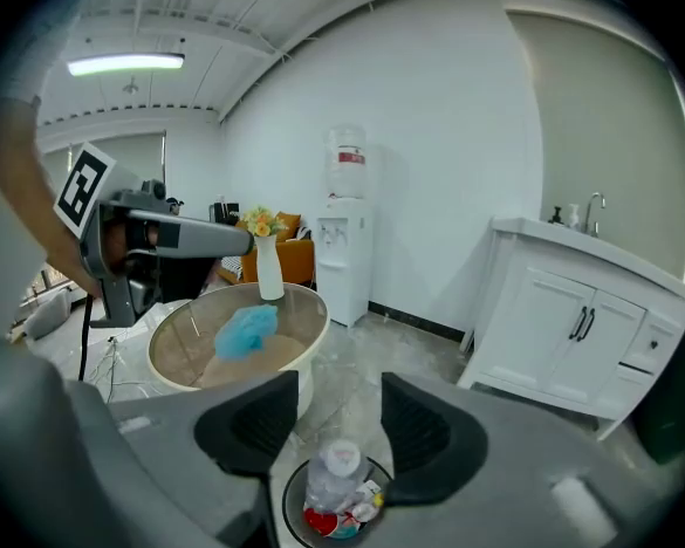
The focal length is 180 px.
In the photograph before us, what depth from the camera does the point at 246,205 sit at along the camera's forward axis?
97.57 inches

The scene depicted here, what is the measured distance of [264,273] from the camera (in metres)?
0.61

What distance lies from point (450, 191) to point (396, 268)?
0.61 m

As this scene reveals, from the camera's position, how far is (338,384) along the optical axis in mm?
771

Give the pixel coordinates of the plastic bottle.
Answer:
(331,474)

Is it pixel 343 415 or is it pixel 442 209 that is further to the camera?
pixel 442 209

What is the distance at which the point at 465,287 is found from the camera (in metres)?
0.96

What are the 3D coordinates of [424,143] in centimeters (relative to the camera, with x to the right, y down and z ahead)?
(50.2, -80.4, 90.6)

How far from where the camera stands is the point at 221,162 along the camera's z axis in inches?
106.93

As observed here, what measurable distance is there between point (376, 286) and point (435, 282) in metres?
0.45

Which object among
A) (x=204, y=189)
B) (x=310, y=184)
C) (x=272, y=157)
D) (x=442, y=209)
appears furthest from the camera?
(x=204, y=189)

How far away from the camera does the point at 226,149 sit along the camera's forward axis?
104.32 inches

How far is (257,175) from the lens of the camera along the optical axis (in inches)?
83.15

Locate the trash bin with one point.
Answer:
(293, 512)

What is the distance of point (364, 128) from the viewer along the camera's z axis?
110.2 cm

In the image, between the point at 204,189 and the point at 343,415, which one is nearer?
the point at 343,415

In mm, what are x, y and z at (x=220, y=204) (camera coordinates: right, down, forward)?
(-1976, -1167, 2463)

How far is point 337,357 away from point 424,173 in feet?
3.99

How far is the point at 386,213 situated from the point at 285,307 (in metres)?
0.93
